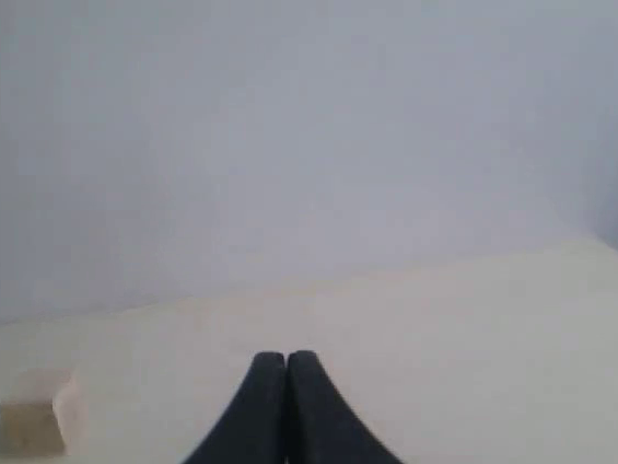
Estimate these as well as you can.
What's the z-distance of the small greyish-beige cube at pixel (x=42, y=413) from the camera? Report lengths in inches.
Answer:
Close to 18 inches.
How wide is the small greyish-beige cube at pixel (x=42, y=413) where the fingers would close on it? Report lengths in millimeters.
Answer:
Best guess: 72 millimeters.
